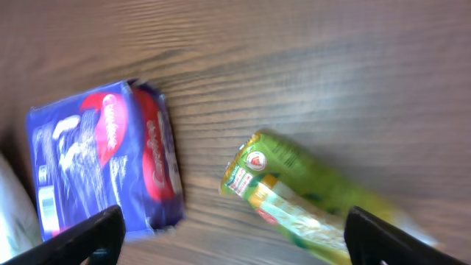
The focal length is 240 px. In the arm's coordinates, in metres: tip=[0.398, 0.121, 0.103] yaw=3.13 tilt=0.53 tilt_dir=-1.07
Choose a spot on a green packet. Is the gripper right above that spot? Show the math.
Green packet: pixel (298, 192)
Spot straight below the gripper: (261, 186)
Gap right in the picture: about 0.024 m
Gap up in the picture: about -0.005 m
Picture right, in the arm's axes = (cos(yaw), sin(yaw)) = (cos(3.13), sin(3.13)) = (-1.000, 0.012)
Picture up, in the arm's axes = (-sin(yaw), cos(yaw)) = (-0.012, -1.000)
Move = gap right * picture right + gap up * picture up = 0.024 * (-1.000, 0.012) + (-0.005) * (-0.012, -1.000) = (-0.024, 0.005) m
Target = tip + move = (0.398, 0.121) + (-0.024, 0.005) = (0.374, 0.126) m
Distance to move = sqrt((-0.024)^2 + 0.005^2) = 0.025 m
Lined up (within 0.02 m)? 0.025 >= 0.02, so no
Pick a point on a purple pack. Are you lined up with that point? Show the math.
Purple pack: pixel (104, 160)
Spot straight below the gripper: (261, 186)
Gap right in the picture: about -0.119 m
Gap up in the picture: about 0.014 m
Picture right, in the arm's axes = (cos(yaw), sin(yaw)) = (cos(3.13), sin(3.13)) = (-1.000, 0.012)
Picture up, in the arm's axes = (-sin(yaw), cos(yaw)) = (-0.012, -1.000)
Move = gap right * picture right + gap up * picture up = -0.119 * (-1.000, 0.012) + 0.014 * (-0.012, -1.000) = (0.119, -0.015) m
Target = tip + move = (0.398, 0.121) + (0.119, -0.015) = (0.517, 0.106) m
Distance to move = sqrt(0.119^2 + (-0.015)^2) = 0.120 m
Lined up (within 0.02 m)? 0.120 >= 0.02, so no
